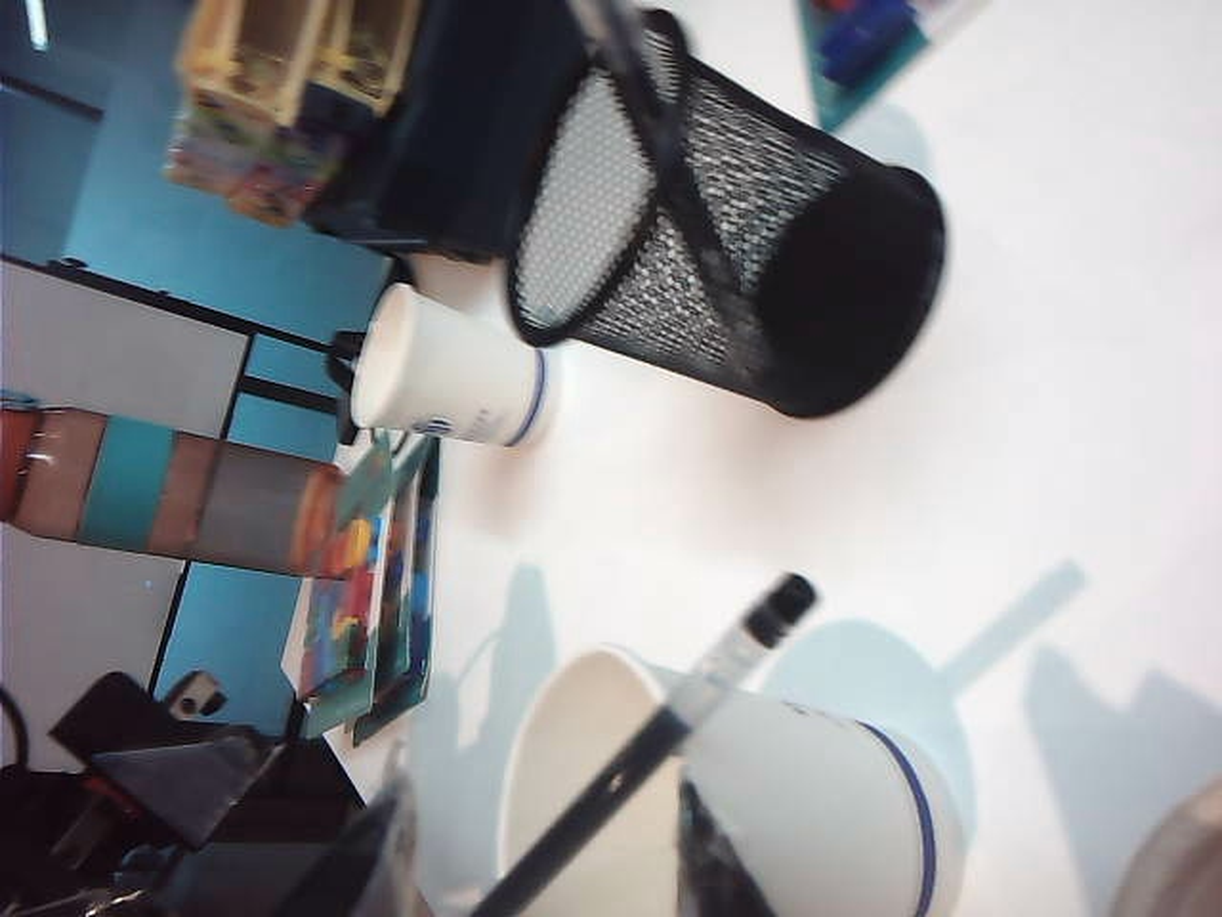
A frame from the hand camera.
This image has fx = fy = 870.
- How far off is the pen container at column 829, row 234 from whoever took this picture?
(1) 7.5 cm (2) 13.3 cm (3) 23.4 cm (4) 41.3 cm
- 3
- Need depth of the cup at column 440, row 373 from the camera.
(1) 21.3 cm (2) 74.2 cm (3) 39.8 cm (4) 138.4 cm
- 3
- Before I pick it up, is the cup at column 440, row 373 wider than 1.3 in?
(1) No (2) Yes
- 2
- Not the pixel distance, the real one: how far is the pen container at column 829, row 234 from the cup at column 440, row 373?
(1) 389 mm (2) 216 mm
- 2
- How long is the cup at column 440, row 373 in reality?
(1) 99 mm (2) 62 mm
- 1
